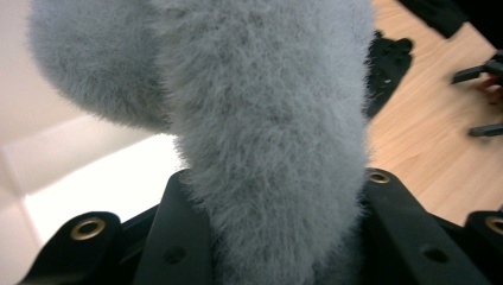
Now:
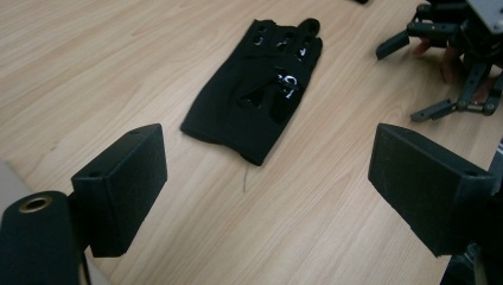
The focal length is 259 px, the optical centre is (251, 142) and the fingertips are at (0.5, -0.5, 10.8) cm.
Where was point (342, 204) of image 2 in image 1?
[409, 174]
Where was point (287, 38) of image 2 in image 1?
[389, 48]
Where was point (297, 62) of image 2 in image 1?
[393, 67]
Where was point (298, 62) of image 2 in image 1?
[394, 67]
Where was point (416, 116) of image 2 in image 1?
[475, 130]
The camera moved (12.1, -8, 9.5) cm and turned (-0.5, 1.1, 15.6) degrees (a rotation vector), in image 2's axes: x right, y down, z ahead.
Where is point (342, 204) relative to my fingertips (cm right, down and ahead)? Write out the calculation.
Same point in image 1: (409, 174)
Lens distortion: small
Corrected for the turn = (409, 174) rotated by (0.5, -1.1, -15.6) degrees = (405, 129)
Disparity in y = 129 − 204 = -75 px
Pixels from centre = 129 − 142 = -13 px
Depth = (focal length × move down − pixels from centre × move ahead) / disparity = (259 × (-8) − (-13) × 9.5) / (-75) = (-2072 − (-123.5)) / (-75) = -1948.5 / (-75) = 26.0 cm
Right of the camera = (x − centre x) × depth / focal length = (342 − 251) × 26.0 / 259 = 9.1 cm
Down from the camera = (y − centre y) × depth / focal length = (204 − 142) × 26.0 / 259 = 6.2 cm
Offset = (right, down, depth) − fingertips = (9.1, 6.2, 26.0) − (0.5, -0.5, 10.8) = (8.6, 6.7, 15.2) cm
Between the fingers? no
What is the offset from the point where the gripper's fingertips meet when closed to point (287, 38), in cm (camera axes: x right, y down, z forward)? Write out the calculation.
Same point in image 1: (389, 48)
Lens distortion: small
Corrected for the turn = (389, 48) rotated by (0.5, -1.1, -15.6) degrees = (353, 13)
Disparity in x = 353 − 287 = 66 px
Pixels from centre = 353 − 251 = 102 px
Depth = (focal length × move right − pixels from centre × move ahead) / disparity = (259 × 12.1 − 102 × 9.5) / 66 = (3133.9 − 969) / 66 = 2164.9 / 66 = 32.8 cm
Right of the camera = (x − centre x) × depth / focal length = (287 − 251) × 32.8 / 259 = 4.6 cm
Down from the camera = (y − centre y) × depth / focal length = (38 − 142) × 32.8 / 259 = -13.2 cm
Offset = (right, down, depth) − fingertips = (4.6, -13.2, 32.8) − (0.5, -0.5, 10.8) = (4.1, -12.7, 22.0) cm
Between the fingers? no
